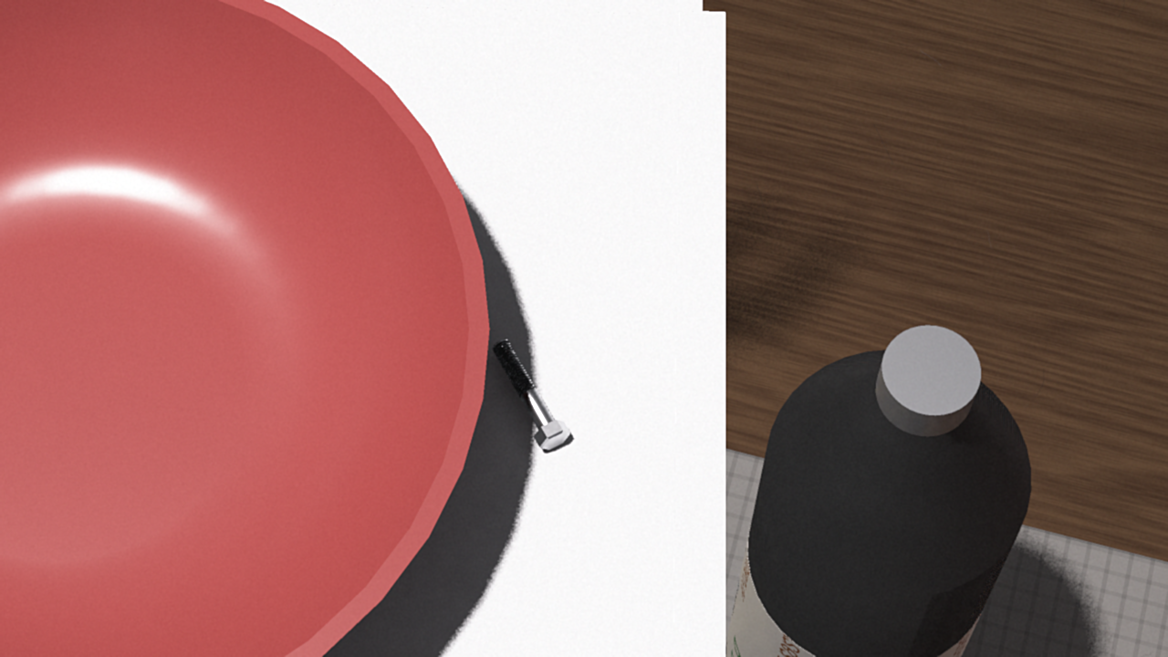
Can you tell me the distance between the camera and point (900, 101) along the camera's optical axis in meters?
2.22

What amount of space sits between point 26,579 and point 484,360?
76 mm

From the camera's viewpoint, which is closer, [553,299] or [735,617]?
[553,299]

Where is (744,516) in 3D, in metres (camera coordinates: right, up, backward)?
(0.068, -0.080, -1.085)

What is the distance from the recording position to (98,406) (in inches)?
15.42

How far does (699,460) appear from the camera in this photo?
39.3cm

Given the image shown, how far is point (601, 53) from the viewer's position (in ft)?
1.40

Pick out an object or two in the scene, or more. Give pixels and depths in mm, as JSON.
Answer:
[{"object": "bolt", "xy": [531, 398], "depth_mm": 394}]

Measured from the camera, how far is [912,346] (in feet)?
2.54

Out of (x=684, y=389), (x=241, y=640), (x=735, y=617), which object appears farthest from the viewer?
(x=735, y=617)

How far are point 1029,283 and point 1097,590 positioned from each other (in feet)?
3.60

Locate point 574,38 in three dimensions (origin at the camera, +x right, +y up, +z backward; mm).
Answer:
(-2, 49, -427)

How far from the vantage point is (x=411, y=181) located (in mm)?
388

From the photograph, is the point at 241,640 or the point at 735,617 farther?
the point at 735,617

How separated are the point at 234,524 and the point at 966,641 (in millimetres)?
574

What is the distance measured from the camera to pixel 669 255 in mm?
409

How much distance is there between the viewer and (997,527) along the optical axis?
821 mm

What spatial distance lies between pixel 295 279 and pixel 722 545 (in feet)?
0.26
